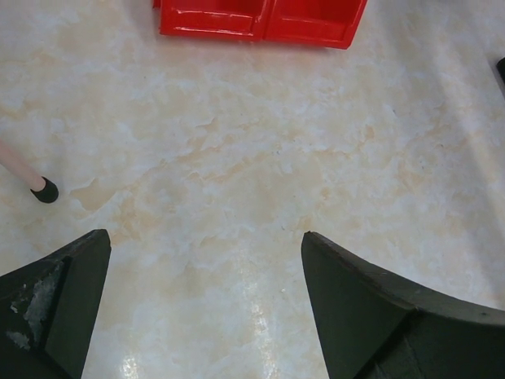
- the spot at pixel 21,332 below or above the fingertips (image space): below
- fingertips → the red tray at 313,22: 36.7 cm
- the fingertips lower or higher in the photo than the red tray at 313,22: lower
